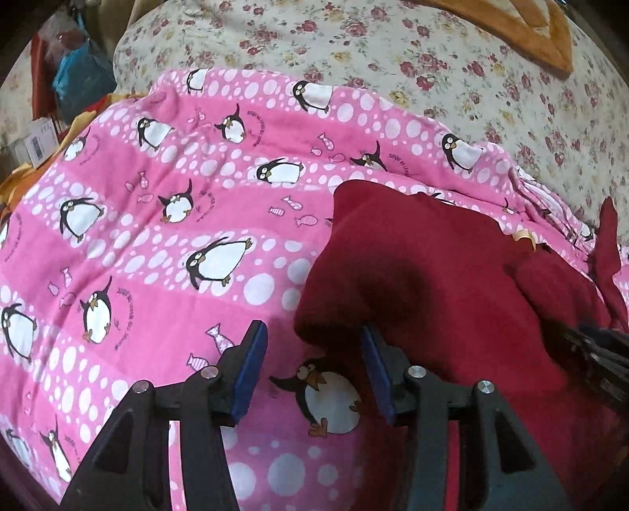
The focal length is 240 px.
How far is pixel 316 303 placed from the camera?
0.417 ft

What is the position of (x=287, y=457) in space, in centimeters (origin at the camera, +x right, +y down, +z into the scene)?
(-1.4, 9.7, 9.2)

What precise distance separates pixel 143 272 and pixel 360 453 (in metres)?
0.203

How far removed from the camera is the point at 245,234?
187 mm

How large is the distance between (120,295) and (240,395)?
0.155 meters

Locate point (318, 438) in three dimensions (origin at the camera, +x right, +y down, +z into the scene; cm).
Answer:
(0.2, 8.9, 10.0)

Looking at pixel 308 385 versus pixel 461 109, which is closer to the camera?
pixel 308 385

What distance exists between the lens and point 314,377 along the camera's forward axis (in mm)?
122

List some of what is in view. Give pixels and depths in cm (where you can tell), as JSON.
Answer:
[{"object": "orange-edged cushion", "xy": [523, 31]}, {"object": "pink penguin blanket", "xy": [165, 219], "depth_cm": 20.9}, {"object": "small dark red sweater", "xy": [440, 283]}, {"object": "floral sheet", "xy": [393, 59]}]

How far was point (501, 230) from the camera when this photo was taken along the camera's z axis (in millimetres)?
234

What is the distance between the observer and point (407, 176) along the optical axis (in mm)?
265

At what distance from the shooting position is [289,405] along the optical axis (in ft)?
0.366

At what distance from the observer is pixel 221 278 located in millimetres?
157

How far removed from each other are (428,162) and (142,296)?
1.038 ft

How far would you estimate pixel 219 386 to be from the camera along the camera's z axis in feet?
0.233

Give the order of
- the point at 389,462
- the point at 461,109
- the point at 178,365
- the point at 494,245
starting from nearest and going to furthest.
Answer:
1. the point at 389,462
2. the point at 178,365
3. the point at 494,245
4. the point at 461,109

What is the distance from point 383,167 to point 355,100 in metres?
0.089

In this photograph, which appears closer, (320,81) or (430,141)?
(430,141)
